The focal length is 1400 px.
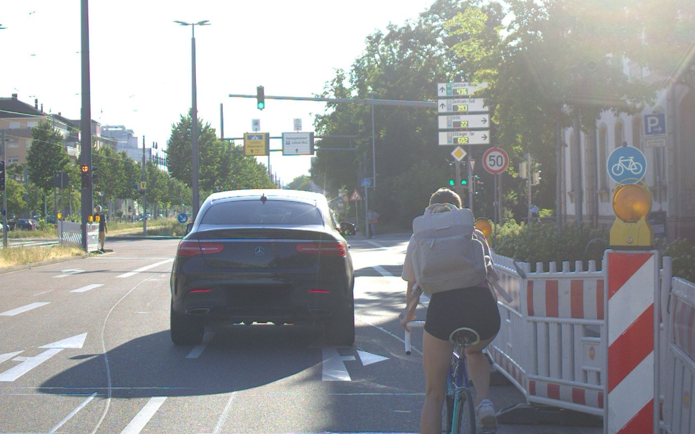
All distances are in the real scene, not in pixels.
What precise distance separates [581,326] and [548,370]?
580mm

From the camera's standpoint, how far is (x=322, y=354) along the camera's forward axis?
1485 centimetres

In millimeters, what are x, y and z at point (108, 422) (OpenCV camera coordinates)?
(-1703, 1456, 9945)

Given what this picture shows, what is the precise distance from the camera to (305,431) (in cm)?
956

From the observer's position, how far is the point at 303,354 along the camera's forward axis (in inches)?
581

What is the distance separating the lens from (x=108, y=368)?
1341 centimetres

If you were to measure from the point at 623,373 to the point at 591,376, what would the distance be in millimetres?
1664

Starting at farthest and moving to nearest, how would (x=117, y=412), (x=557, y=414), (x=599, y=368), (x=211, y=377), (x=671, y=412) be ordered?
1. (x=211, y=377)
2. (x=117, y=412)
3. (x=557, y=414)
4. (x=599, y=368)
5. (x=671, y=412)

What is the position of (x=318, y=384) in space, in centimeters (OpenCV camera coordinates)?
(-25, 145, 1218)

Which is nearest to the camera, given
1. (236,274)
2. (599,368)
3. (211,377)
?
(599,368)

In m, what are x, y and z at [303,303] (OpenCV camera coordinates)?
(-0.45, 0.87, 14.29)

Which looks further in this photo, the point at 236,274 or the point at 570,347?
the point at 236,274

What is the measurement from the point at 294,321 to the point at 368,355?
0.88 m

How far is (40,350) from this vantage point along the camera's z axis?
49.3ft

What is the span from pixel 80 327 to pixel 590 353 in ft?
33.8

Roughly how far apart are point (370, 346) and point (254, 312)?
2005 millimetres

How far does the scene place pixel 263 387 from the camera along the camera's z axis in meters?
12.1

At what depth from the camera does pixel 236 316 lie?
14.2 m

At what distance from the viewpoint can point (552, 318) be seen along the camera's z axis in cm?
964

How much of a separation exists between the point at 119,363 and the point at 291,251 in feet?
6.74

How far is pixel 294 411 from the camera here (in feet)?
35.3

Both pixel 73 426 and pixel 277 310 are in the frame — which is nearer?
pixel 73 426

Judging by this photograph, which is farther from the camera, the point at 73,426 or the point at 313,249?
the point at 313,249
